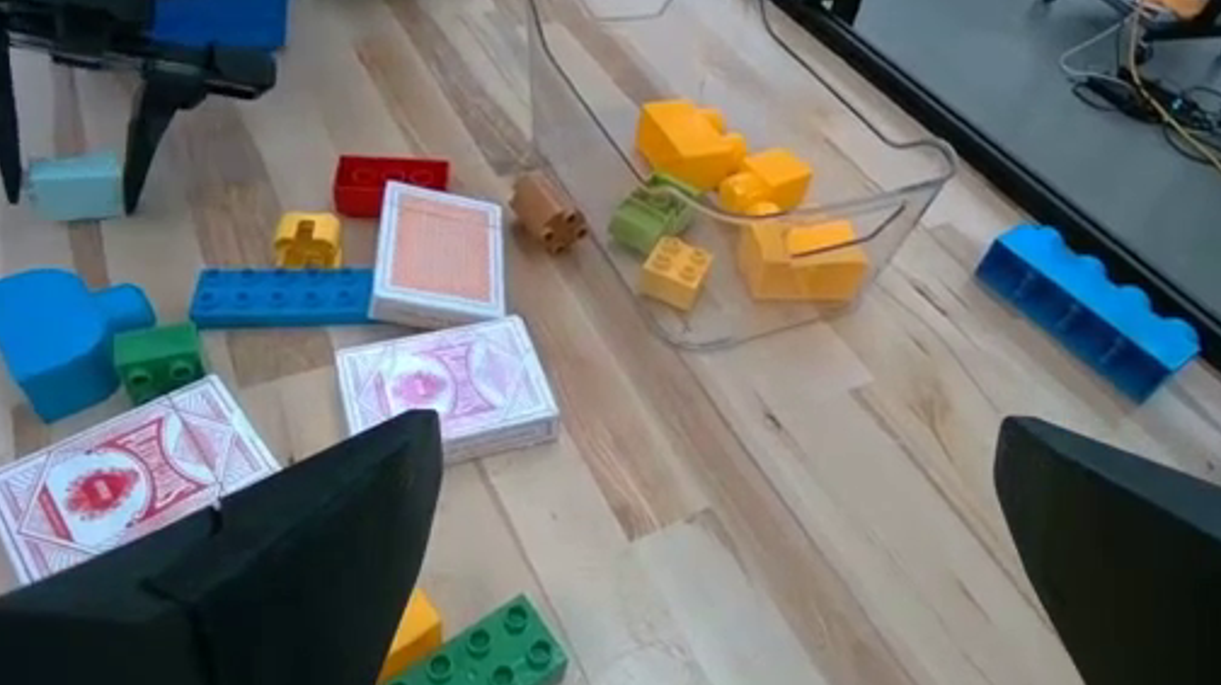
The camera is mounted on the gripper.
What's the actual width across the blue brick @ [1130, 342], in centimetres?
roughly 4.7 centimetres
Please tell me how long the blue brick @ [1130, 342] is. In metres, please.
roughly 0.124 metres
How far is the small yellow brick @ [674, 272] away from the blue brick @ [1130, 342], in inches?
roughly 10.9 inches
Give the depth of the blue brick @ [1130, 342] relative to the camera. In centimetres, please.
roughly 46.3 centimetres
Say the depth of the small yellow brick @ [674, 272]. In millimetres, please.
roughly 417 millimetres
